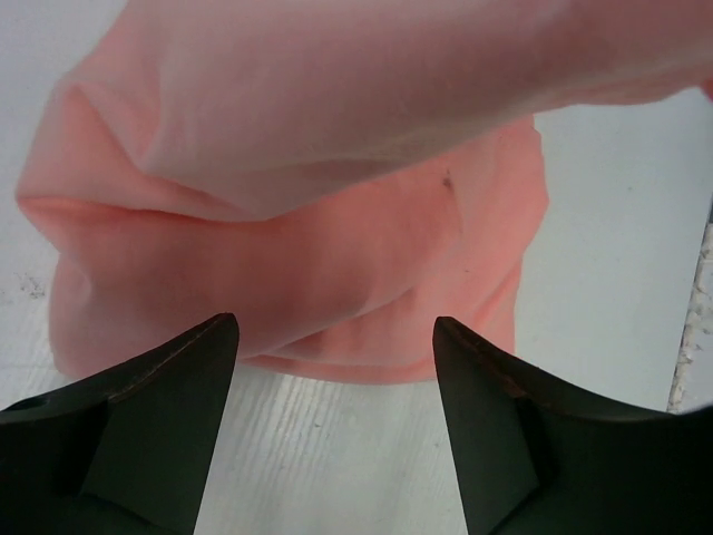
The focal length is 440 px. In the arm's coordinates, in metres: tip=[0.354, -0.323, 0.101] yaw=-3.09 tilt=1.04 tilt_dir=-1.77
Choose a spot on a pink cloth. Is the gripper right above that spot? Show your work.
Pink cloth: at (374, 225)
Spot straight below the gripper: (308, 323)
Offset right in the image ≈ 0.026 m
Offset up in the image ≈ 0.042 m
Image right, in the arm's axes = (cos(yaw), sin(yaw)) = (cos(-3.09), sin(-3.09)) = (-0.999, -0.052)
Image up, in the arm's axes = (-sin(yaw), cos(yaw)) = (0.052, -0.999)
Move = offset right * image right + offset up * image up = 0.026 * (-0.999, -0.052) + 0.042 * (0.052, -0.999) = (-0.024, -0.043) m
Target = tip + move = (0.354, -0.323) + (-0.024, -0.043) = (0.330, -0.366) m
Distance to move = sqrt((-0.024)^2 + (-0.043)^2) = 0.049 m
Lined up (within 0.02 m)? 0.049 >= 0.02, so no
